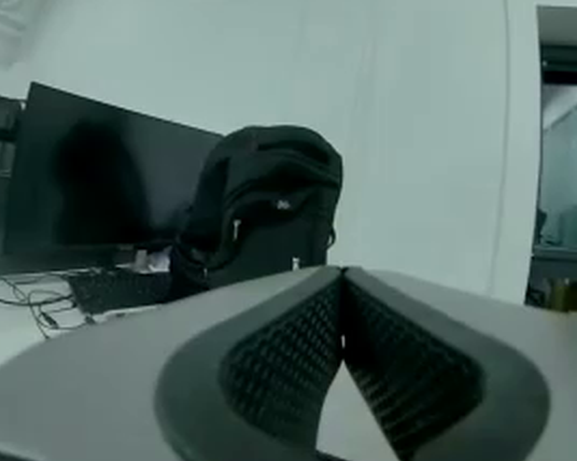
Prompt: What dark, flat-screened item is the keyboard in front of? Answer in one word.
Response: Monitor

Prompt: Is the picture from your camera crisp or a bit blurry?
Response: It is a bit blurry, with soft detail and a slight greenish tint.

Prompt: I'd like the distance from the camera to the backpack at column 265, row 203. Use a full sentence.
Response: The backpack at column 265, row 203 appears at a camera distance of 61.8 centimeters.

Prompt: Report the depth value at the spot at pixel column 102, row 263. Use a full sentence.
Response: The distance between the lens and the spot at pixel column 102, row 263 is 91.6 centimeters.

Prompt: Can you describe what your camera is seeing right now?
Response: My gripper's two textured fingers are in front of a light-coloured table, with a black backpack, a monitor and a keyboard beyond them against a pale wall.

